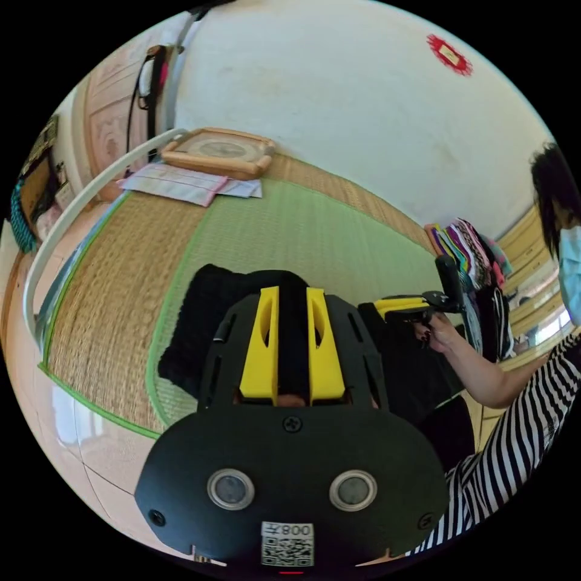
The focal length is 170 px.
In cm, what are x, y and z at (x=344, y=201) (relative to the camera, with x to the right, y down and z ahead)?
(22.0, -41.4, 66.1)

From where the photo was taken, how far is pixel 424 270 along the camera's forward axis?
69.4cm

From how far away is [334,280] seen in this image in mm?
435

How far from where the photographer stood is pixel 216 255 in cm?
34.6

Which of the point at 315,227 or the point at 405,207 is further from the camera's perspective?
the point at 405,207

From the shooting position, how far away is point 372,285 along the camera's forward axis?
0.482 metres

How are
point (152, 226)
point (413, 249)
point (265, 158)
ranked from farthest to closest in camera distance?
point (413, 249), point (265, 158), point (152, 226)

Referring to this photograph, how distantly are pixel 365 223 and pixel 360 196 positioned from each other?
234 millimetres

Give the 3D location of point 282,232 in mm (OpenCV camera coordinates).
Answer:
(-30, -174, 446)

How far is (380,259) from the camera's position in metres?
0.564

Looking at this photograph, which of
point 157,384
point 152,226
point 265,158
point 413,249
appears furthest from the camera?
point 413,249

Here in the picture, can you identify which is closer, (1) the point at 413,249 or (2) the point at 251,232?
(2) the point at 251,232

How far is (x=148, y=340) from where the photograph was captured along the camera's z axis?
0.739 ft

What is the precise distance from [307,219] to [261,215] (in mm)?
150

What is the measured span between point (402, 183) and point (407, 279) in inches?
26.58

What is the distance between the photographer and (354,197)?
0.726 m

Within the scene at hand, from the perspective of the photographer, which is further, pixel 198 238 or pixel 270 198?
pixel 270 198

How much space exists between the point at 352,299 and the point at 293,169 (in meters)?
0.641

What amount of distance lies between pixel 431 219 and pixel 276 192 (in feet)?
3.939

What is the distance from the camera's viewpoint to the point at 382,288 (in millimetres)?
496

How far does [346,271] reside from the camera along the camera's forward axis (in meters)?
0.467

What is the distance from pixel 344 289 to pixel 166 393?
44.5cm

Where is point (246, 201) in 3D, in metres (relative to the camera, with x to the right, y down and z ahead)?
(-0.143, -0.283, 0.453)
